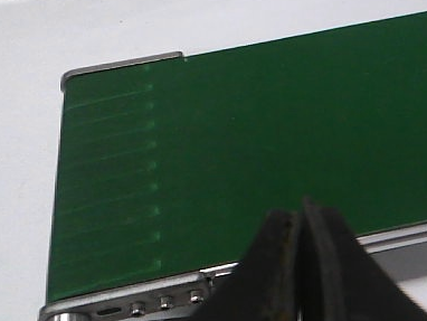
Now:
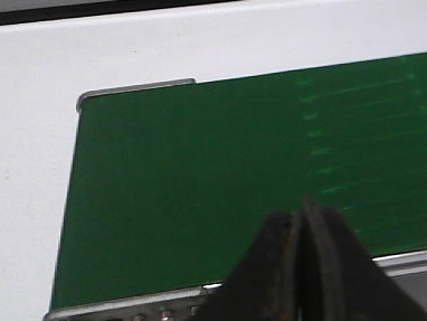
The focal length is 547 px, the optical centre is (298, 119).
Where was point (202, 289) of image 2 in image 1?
[200, 273]
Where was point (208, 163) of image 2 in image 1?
[200, 142]
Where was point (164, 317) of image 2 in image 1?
[163, 303]
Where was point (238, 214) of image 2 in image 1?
[233, 194]
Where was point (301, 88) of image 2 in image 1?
[294, 58]
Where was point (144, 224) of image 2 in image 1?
[137, 208]
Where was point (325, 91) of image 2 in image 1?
[319, 60]
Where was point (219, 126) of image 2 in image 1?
[210, 102]
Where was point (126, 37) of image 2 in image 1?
[112, 7]
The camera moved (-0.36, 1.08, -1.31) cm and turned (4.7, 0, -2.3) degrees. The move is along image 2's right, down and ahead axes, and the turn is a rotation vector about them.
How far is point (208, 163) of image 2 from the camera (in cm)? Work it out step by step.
Match in image 1: (200, 142)
Lens distortion: small
Without the rotation = (200, 142) rotated by (-4.7, 0, 2.3) degrees = (198, 183)
Shift in y = 183 − 163 = 20 px
Pixels from centre = 183 − 119 = 64 px
Depth = (focal length × move down − pixels from centre × move ahead) ÷ shift = (547 × 1.08 − 64 × (-1.31)) ÷ 20 = (590.76 − (-83.84)) ÷ 20 = 674.6 ÷ 20 = 33.7 cm
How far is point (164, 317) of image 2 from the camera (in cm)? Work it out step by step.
Match in image 1: (163, 303)
Lens distortion: small
Without the rotation = (163, 303) rotated by (-4.7, 0, 2.3) degrees = (150, 349)
Shift in y = 349 − 317 = 32 px
Pixels from centre = 349 − 119 = 230 px
Depth = (focal length × move down − pixels from centre × move ahead) ÷ shift = (547 × 1.08 − 230 × (-1.31)) ÷ 32 = (590.76 − (-301.3)) ÷ 32 = 892.06 ÷ 32 = 27.9 cm
